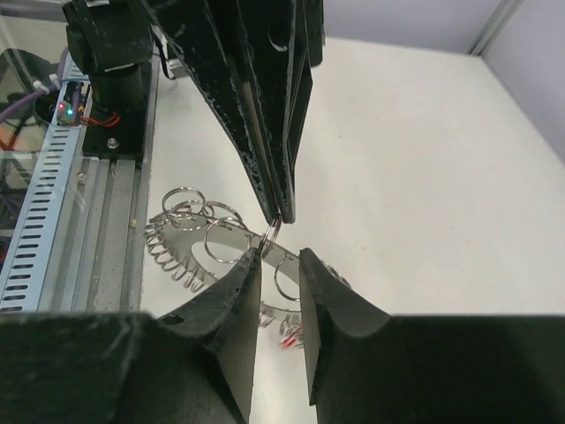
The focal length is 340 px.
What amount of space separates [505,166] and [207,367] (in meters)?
0.65

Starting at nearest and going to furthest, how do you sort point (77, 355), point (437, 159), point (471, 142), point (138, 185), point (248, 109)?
point (77, 355) → point (248, 109) → point (138, 185) → point (437, 159) → point (471, 142)

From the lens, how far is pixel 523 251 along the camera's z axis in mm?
472

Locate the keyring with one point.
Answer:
(172, 225)

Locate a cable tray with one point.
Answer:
(41, 221)

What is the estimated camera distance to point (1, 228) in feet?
1.17

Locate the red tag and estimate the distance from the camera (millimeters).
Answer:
(290,336), 343 millimeters

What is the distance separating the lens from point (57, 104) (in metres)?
0.46

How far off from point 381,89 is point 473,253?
1.110ft

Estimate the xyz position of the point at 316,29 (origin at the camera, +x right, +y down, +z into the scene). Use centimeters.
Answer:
(1.5, -8.3, 15.4)

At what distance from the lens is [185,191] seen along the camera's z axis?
418 millimetres

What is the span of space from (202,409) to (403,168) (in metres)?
0.51

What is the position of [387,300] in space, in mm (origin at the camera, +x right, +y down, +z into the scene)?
(117, 98, 389)

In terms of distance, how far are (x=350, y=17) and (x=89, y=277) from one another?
70.2cm

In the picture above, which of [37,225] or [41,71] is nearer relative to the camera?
[37,225]

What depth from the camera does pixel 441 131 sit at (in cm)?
59.1

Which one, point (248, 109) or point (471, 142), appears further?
point (471, 142)

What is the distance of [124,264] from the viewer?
0.36 m

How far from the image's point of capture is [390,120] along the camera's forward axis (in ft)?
1.90

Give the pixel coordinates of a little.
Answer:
[280,257]

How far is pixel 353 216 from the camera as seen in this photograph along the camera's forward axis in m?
0.45
